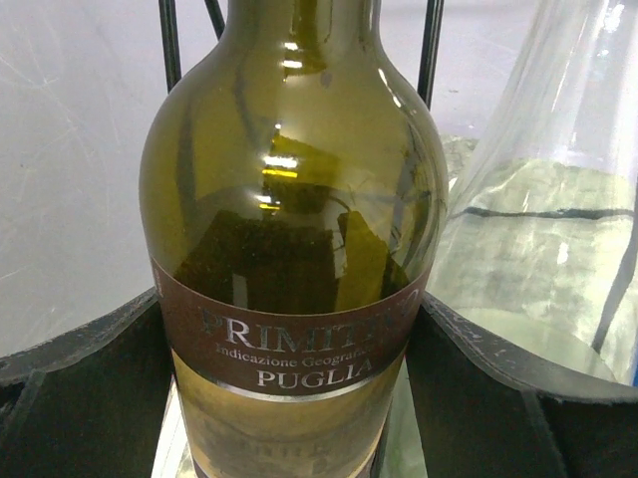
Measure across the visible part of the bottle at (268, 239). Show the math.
Physical size ≈ 6.3 cm
Opposite edges: (147, 239), (437, 239)
Apparent size = 437 − 147 = 290 px
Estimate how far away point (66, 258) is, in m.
0.17
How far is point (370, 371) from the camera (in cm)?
10.0
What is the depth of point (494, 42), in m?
0.26
